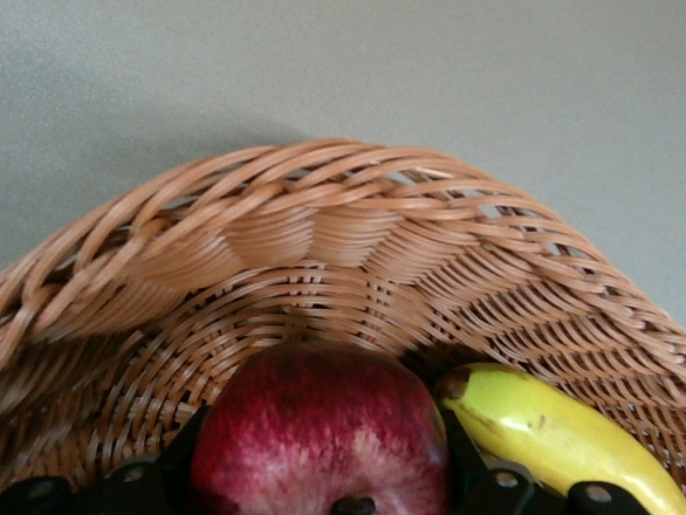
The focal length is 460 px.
the dark-red apple at <317, 446> depth from viewpoint	9.8 centimeters
depth to pixel <342, 109>	17.3 centimeters
range offset pixel <162, 101> behind pixel <341, 226>	2.6 centimeters
pixel <251, 492> range from camera	9.6 centimeters
shallower of pixel <212, 43> and pixel <47, 383>	Pixel <47, 383>
estimated depth of pixel <273, 5>	16.2 centimeters
